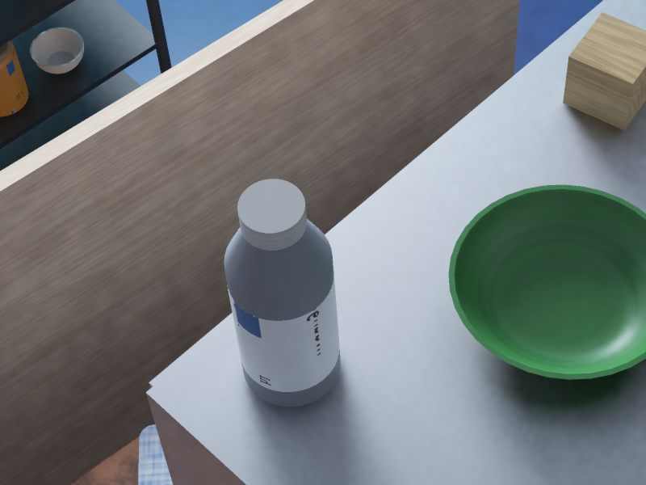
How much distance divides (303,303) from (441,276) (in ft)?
0.44

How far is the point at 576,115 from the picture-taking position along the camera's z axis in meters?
0.85

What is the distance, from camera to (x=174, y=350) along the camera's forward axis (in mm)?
1737

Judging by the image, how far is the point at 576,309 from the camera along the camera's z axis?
772 mm

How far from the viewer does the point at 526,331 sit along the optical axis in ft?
2.51

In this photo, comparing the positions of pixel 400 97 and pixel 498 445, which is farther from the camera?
pixel 400 97

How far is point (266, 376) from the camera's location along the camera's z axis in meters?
0.73

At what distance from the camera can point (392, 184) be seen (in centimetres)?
83.0

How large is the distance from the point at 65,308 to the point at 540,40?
1266mm

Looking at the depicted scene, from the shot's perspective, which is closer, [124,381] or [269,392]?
[269,392]

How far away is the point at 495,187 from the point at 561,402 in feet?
0.46

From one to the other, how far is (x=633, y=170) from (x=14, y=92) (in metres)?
1.54

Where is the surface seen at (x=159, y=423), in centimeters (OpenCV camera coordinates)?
(-8.6, 9.5, 78.0)

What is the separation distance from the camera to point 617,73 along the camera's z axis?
81.7 cm

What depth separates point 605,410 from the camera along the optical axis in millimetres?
741

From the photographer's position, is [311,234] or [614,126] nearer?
[311,234]

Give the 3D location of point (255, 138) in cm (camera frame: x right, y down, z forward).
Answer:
(-7.1, -10.9, 156.7)

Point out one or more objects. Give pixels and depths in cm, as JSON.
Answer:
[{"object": "block", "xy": [608, 72], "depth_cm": 81.8}]
